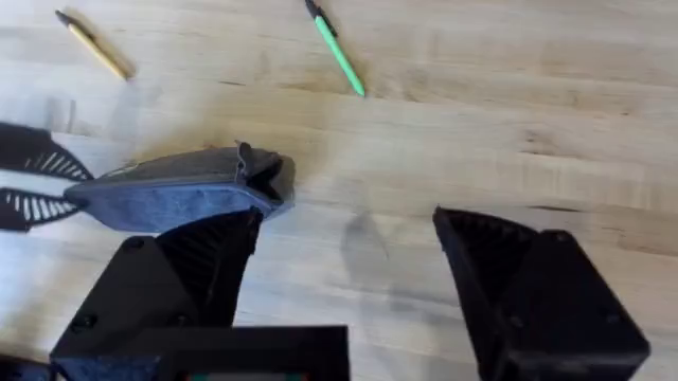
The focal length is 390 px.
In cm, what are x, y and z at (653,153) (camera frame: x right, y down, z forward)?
(33.8, -3.4, 42.4)

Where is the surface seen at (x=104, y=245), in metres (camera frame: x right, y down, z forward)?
(-0.304, 0.076, 0.493)

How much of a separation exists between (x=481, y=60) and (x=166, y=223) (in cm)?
41.1

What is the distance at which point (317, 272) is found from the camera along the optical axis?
45.7 centimetres

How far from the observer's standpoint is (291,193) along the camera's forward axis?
47.0 cm

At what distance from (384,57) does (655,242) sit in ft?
1.19

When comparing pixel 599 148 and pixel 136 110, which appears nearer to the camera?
pixel 599 148

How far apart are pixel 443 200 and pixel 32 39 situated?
0.59 metres

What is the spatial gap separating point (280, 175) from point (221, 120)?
0.342 ft

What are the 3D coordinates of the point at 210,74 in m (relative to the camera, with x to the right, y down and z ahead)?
(-0.171, -0.142, 0.498)

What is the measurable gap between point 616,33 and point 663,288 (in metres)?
0.29

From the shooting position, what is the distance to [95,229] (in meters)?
0.50

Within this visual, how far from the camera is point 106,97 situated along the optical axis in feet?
1.68

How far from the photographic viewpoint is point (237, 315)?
0.46 m

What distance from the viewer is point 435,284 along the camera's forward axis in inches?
17.29

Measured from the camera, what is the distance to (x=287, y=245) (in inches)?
18.28

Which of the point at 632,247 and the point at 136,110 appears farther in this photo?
the point at 136,110

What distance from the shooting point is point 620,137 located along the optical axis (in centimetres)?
43.0

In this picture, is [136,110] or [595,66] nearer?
[595,66]

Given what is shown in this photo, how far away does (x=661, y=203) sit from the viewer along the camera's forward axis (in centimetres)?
41.8

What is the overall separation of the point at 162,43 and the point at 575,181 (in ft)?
1.75
